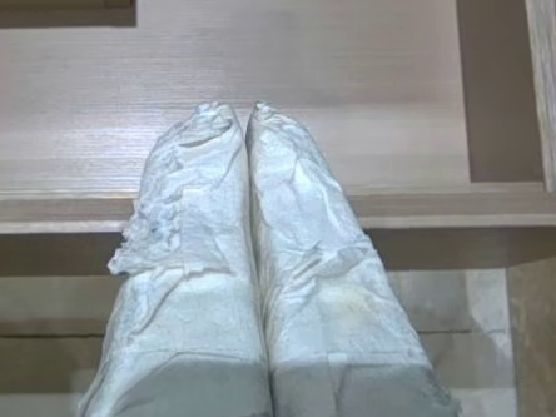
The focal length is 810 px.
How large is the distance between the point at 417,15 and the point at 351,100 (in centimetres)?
8.6

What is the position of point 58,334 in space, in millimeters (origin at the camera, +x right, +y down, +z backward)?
(-229, 131, -825)

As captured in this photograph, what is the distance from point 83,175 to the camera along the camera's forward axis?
23.55 inches

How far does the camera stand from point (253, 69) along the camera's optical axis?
62.4cm

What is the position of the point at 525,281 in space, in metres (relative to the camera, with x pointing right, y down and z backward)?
(0.238, 0.071, -0.841)

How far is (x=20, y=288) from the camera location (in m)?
0.829

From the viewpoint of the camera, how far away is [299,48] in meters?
0.630

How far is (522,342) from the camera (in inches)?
33.24

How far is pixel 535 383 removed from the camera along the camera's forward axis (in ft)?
2.698

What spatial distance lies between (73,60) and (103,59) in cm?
2.3

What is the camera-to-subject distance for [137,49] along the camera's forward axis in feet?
2.025

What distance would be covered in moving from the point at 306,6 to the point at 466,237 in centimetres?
26.7

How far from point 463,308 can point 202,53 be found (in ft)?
1.372

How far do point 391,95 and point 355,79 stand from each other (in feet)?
0.098

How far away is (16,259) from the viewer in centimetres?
46.9

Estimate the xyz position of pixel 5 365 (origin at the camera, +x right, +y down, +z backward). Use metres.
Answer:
(-0.282, 0.161, -0.814)

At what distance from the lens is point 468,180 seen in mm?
623
